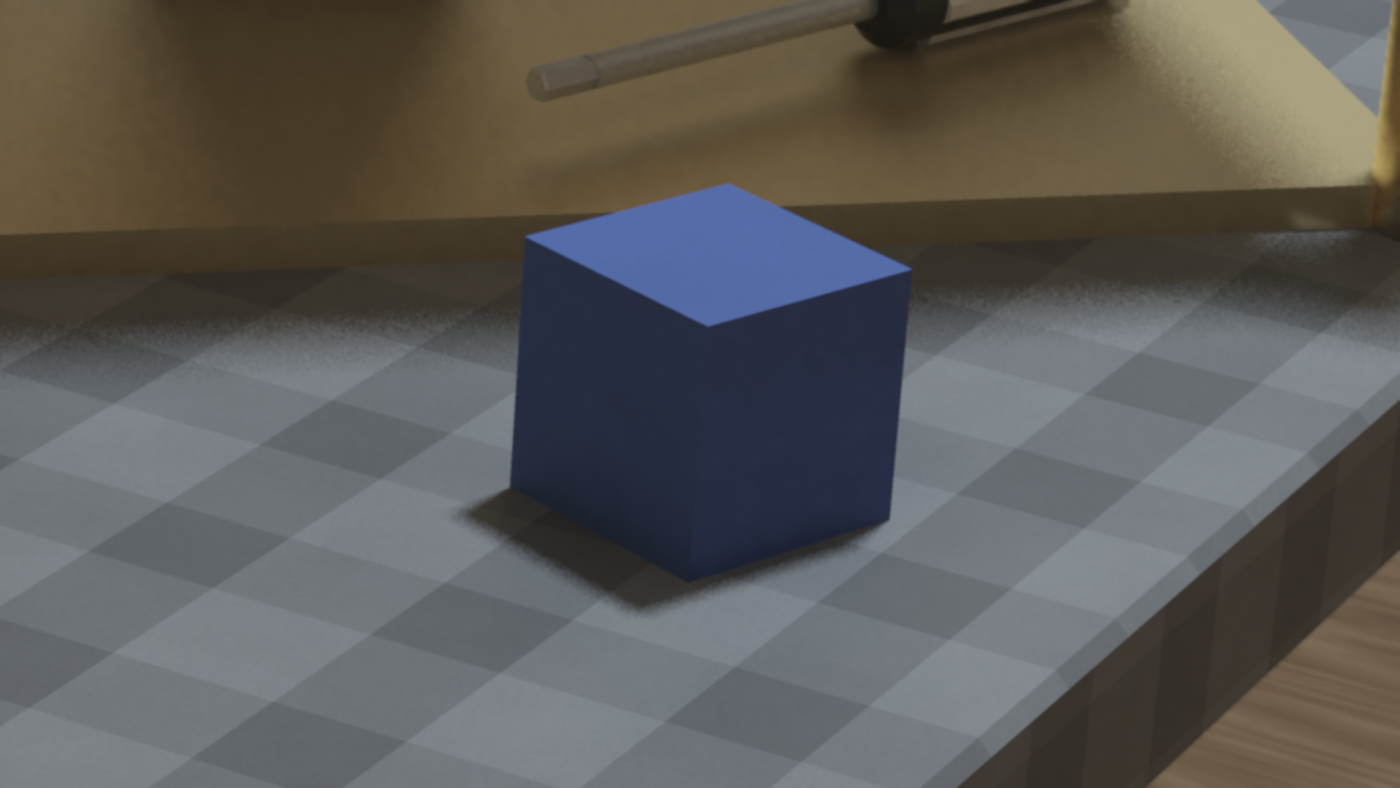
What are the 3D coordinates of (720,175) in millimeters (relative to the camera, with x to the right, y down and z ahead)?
(3, -31, 847)

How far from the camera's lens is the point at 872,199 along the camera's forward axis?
2.764 feet

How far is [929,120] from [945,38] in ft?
0.110

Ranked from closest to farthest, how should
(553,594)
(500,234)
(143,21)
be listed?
(553,594) → (500,234) → (143,21)

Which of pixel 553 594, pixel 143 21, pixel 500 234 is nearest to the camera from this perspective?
pixel 553 594

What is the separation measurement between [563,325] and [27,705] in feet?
0.302

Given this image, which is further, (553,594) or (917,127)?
(917,127)

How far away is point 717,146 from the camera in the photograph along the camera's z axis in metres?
0.858

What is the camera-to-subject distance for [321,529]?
74.2 cm

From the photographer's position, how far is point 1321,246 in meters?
0.856

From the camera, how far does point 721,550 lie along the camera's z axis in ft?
2.417

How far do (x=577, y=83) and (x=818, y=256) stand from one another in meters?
0.117

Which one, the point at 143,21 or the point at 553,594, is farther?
the point at 143,21

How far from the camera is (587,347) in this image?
29.11 inches

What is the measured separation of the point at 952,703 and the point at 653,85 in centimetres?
19.4

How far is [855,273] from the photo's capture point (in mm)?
740

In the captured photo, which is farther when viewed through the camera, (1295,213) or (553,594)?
(1295,213)

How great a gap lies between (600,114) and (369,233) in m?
0.058

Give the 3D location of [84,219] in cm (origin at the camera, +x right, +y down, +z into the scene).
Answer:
(-8.5, -2.4, 81.5)

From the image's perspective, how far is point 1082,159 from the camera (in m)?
0.863

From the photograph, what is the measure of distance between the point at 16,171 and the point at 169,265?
0.030m

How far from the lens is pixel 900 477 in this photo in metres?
0.769

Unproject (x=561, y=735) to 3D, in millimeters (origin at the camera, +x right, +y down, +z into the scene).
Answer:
(-16, 40, 693)
